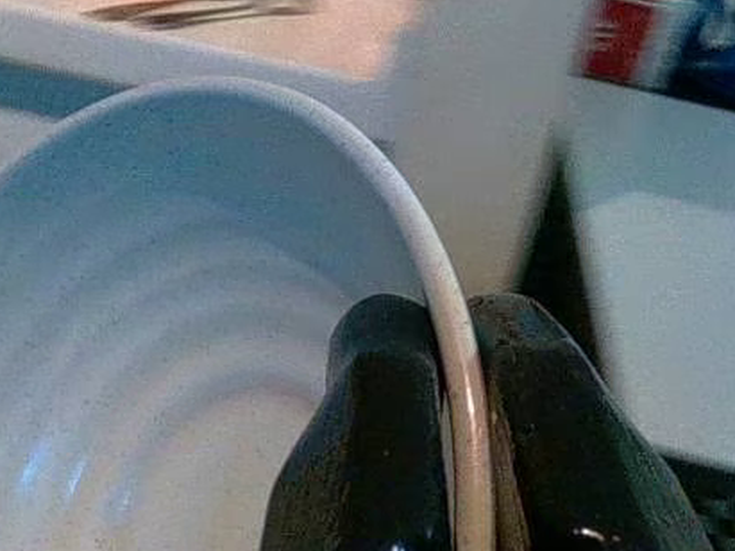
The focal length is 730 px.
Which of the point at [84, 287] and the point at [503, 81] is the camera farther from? the point at [503, 81]
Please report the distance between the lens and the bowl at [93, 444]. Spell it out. one hundred sixty-four millimetres
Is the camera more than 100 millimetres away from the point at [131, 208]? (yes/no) yes
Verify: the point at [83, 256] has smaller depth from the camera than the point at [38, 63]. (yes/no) yes
